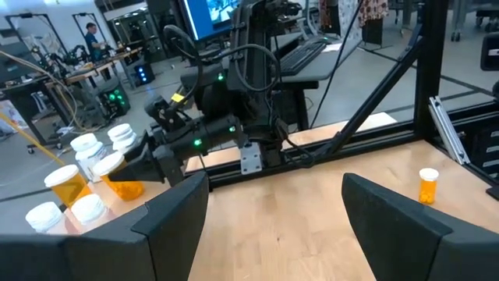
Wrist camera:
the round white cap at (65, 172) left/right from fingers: Left by 29.5 cm.
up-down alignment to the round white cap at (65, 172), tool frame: Down by 11.7 cm.
